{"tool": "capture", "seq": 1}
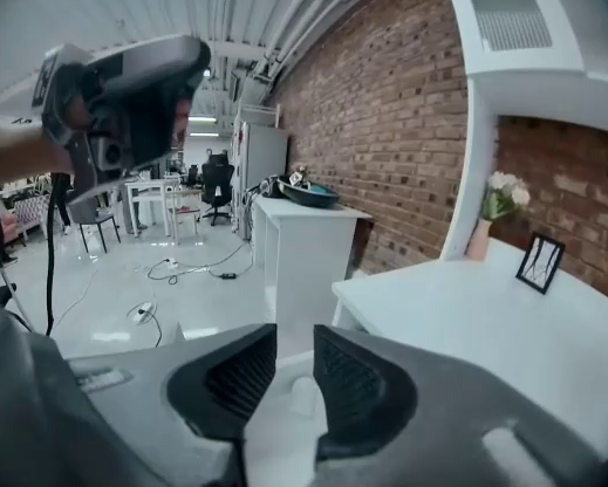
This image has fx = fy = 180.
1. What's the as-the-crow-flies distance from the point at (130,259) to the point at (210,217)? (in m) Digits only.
1.530
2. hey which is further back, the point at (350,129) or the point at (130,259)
point at (130,259)
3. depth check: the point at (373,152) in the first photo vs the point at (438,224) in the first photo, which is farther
point at (373,152) in the first photo
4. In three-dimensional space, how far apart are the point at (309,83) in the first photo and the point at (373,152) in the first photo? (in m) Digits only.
1.392
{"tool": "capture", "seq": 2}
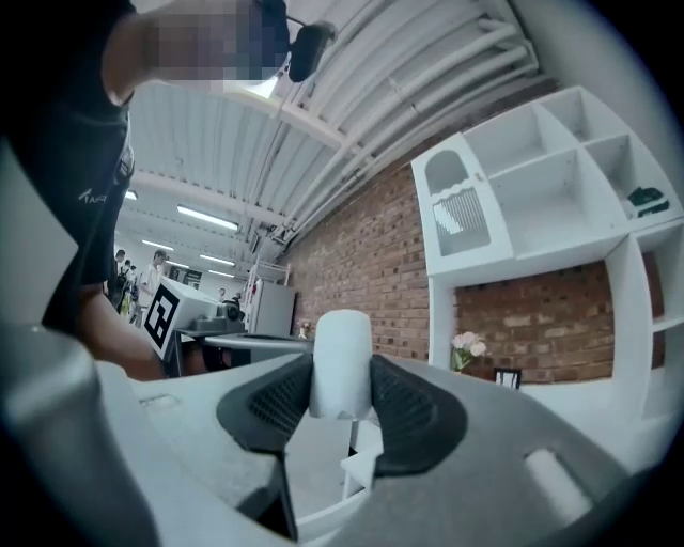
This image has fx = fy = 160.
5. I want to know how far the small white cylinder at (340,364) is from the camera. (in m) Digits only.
0.094
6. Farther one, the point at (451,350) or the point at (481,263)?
point at (451,350)
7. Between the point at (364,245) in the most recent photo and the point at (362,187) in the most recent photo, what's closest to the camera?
point at (364,245) in the most recent photo
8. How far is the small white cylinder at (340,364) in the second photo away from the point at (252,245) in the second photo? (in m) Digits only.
4.365
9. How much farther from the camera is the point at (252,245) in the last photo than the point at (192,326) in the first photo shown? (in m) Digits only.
2.828
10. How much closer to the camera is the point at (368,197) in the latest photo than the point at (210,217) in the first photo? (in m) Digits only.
1.130
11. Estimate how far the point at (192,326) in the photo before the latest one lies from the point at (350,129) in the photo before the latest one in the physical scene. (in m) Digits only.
1.720
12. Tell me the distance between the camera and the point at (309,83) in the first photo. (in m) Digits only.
1.574
